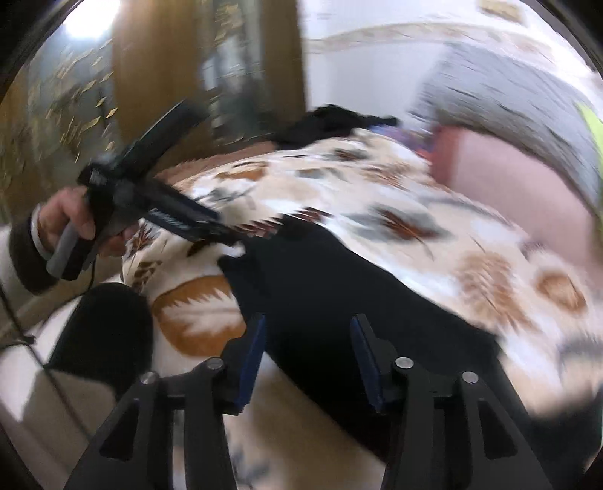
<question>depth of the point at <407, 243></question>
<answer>30.9 centimetres or so.</answer>
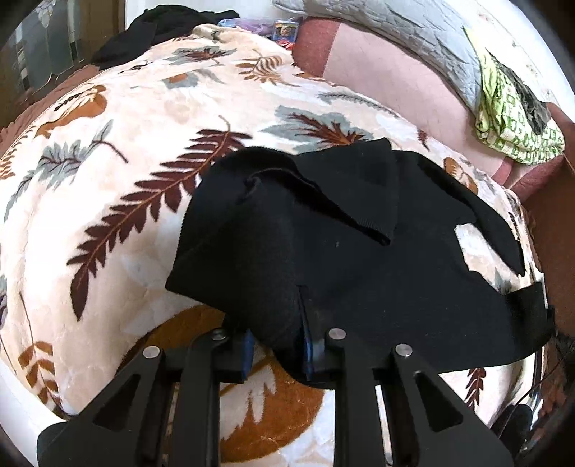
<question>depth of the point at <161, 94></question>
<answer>18.6 centimetres or so.</answer>
